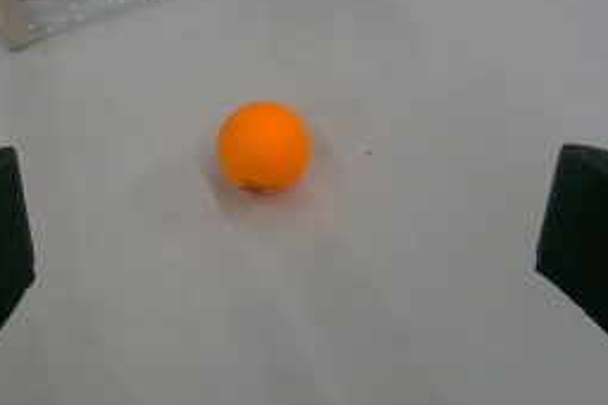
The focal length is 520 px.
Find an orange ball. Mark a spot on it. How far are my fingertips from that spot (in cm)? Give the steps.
Where the fingertips would meet: pixel (287, 213), depth ≈ 11.2 cm
Orange ball: pixel (263, 148), depth ≈ 20.9 cm
Forward = object depth − fingertip depth = 20.9 − 11.2 = 9.7 cm
Right of the fingertips ≈ -0.2 cm
Down from the fingertips ≈ -1.9 cm
Distance = √(forward² + right² + down²) = √(9.7² + (-0.2)² + (-1.9)²) = 9.9 cm
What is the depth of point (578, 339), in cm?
20.2
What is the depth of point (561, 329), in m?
0.204
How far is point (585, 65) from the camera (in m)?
0.275
